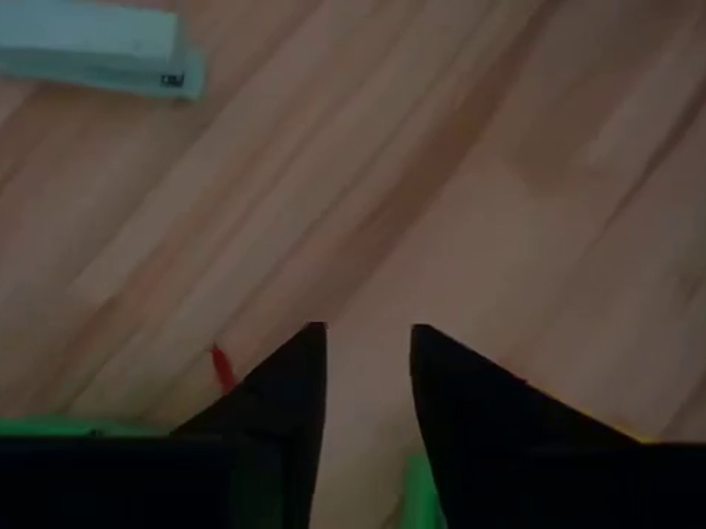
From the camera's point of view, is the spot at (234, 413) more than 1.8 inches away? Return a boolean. true
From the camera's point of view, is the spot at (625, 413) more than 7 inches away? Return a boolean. true
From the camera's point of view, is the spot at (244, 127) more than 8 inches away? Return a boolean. true
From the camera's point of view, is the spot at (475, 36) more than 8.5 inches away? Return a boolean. true
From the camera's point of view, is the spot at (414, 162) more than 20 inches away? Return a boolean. false
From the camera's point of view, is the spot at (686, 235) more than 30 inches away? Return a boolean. false
